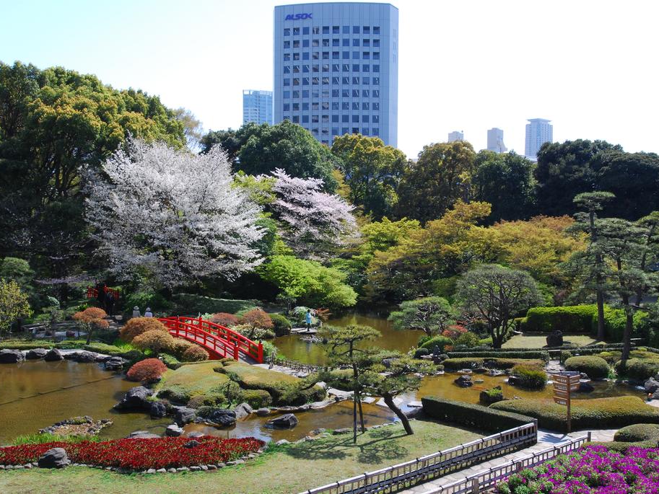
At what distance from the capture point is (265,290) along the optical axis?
132 feet

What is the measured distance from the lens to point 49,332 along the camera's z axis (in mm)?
29586

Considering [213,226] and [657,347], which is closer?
[657,347]

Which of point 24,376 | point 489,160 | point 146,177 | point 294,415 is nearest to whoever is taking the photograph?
point 294,415

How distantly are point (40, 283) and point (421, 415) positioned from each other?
24557mm

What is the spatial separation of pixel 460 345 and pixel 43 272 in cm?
2361

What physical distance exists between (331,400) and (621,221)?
612 inches

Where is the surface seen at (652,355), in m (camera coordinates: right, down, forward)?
(12.89, 4.33, 23.79)

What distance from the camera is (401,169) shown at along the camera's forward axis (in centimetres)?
6057

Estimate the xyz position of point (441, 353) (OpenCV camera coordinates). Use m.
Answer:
(4.98, 4.75, 26.47)

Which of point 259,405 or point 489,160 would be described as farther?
point 489,160

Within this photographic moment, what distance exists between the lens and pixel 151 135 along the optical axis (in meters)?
38.0

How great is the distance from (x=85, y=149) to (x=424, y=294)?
22900 millimetres

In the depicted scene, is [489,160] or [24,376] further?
[489,160]

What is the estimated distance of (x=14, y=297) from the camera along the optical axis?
27601 mm

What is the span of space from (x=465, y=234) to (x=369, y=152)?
2428cm

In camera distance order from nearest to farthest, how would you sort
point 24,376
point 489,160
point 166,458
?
point 166,458, point 24,376, point 489,160

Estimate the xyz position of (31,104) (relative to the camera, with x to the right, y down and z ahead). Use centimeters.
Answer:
(-1715, -823, 3424)

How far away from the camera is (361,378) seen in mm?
14493

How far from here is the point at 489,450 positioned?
539 inches

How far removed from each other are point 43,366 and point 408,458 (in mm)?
17957

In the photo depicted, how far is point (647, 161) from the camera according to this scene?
46357 millimetres

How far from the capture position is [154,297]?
3340 cm
